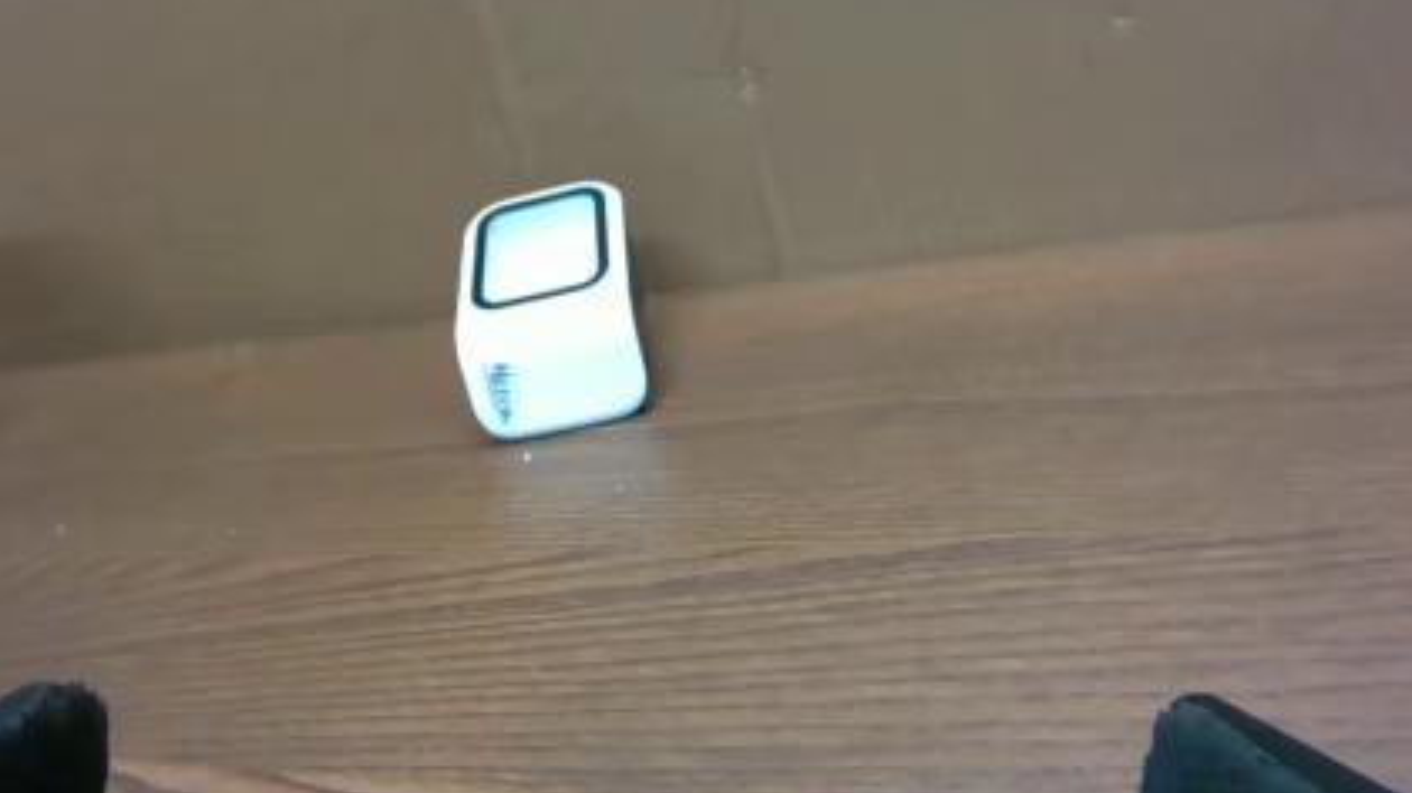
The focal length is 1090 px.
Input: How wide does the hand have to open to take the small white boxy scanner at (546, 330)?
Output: Approximately 92 mm.
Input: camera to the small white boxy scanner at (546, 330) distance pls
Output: Depth: 530 mm.
